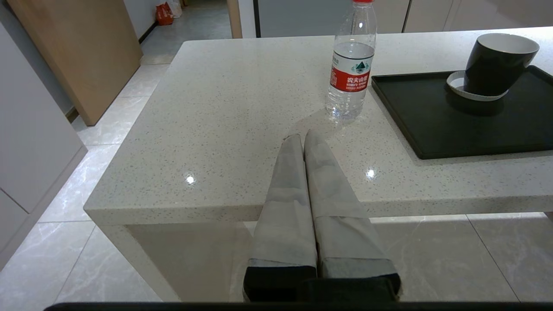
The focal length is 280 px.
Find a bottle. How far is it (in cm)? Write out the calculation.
Position in the image: (350, 65)
Opposite edges: (331, 58), (371, 65)
Span in pixels = sqrt((371 - 331)^2 + (65 - 58)^2) = 41 px
Actual span: about 6.2 cm
Depth = focal length * actual span / span in pixels = 280 * 6.2 / 41 = 42.3 cm
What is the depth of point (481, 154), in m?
0.413
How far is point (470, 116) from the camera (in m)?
0.480
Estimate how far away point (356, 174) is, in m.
0.400
